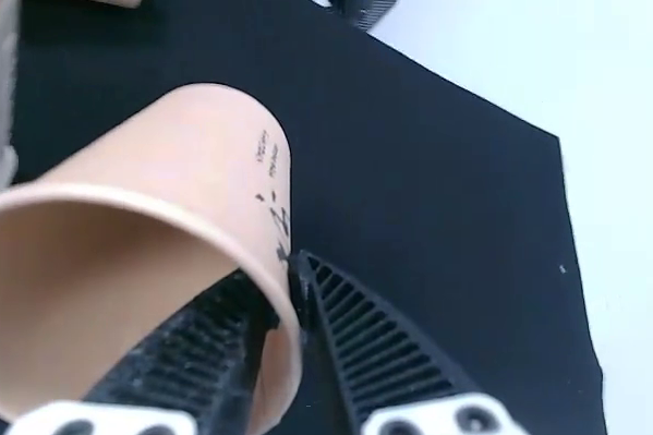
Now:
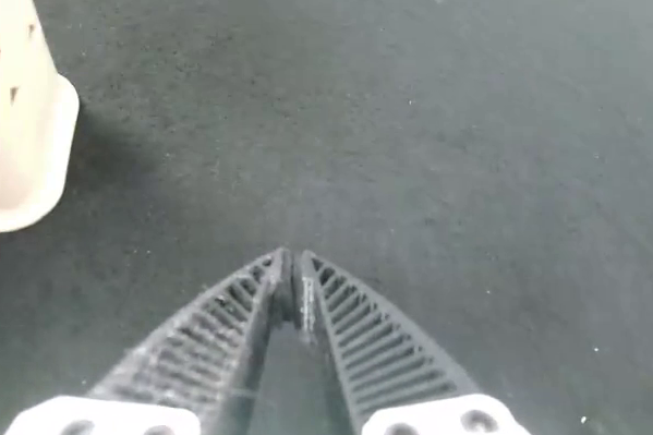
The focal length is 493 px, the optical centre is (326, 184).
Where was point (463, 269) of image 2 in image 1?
hidden
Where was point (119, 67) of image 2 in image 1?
[50, 138]
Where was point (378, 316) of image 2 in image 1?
on the gripper
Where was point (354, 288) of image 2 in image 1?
on the gripper
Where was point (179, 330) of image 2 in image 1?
on the gripper
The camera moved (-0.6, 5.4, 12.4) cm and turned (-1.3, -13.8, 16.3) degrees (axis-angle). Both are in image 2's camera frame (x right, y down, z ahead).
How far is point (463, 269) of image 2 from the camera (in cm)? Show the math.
Match in image 1: hidden, so can't triangulate
Depth by eye ≈ 20.3 cm
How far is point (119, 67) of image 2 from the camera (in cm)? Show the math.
Match in image 1: (50, 138)
Lens distortion: small
Corrected for the turn = (50, 138) rotated by (1.3, 13.8, -16.3) degrees = (185, 188)
Shift in y = 188 - 67 = 121 px
Pixels from centre = 188 - 184 = 4 px
Depth = (focal length * move down - pixels from centre * move ahead) / shift = (493 * 5.4 - 4 * 12.4) / 121 = (2662.2 - 49.6) / 121 = 2612.6 / 121 = 21.6 cm
